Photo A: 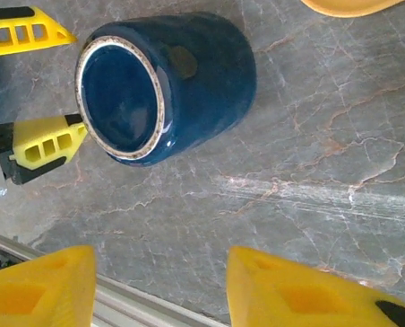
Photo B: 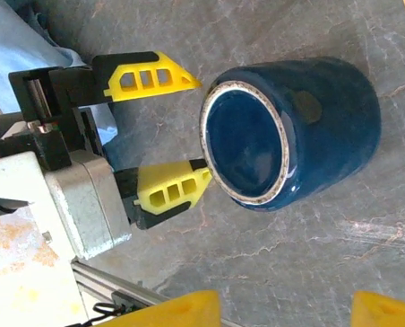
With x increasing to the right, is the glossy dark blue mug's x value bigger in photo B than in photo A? Yes.
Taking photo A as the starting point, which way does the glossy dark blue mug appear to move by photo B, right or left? Right.
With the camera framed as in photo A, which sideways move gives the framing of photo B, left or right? Left.
